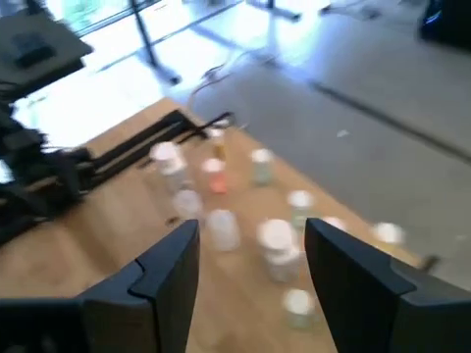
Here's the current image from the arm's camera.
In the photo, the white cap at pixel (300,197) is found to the right of the gripper.
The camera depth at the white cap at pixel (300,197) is 0.41 m.
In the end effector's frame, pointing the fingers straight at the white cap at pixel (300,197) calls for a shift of 0.08 m to the right and 0.11 m down.
